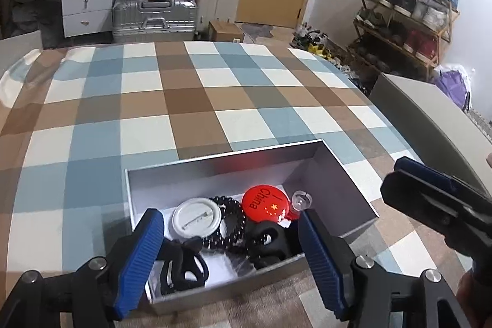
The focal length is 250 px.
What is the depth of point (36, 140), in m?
0.246
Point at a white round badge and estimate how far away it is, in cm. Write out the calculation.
Location: (196, 221)
Edge pixels: (170, 221), (222, 215)
Apparent span = sqrt((222 - 170)^2 + (221 - 215)^2) = 52 px
Real span: about 4.5 cm
Distance from the camera = focal length * real span / apparent span = 250 * 4.5 / 52 = 21.6 cm
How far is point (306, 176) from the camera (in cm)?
25.9
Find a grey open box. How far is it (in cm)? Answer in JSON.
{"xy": [214, 168], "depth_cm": 20.3}
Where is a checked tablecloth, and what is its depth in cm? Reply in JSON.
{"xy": [189, 101], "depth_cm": 35.0}
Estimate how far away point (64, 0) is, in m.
1.064
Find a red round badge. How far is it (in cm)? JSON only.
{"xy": [265, 203], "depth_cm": 21.6}
